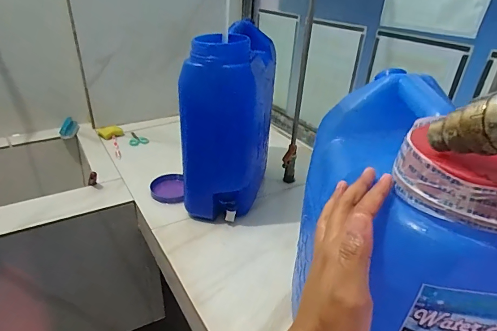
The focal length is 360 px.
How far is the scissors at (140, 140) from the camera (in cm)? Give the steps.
Edges: (128, 141), (149, 141)
Physical span across the line of sight ≈ 7.3 cm
Span in the image = 149 - 128 = 21 px
Distance = focal length * physical span / span in the image = 360 * 7.3 / 21 = 125.1 cm
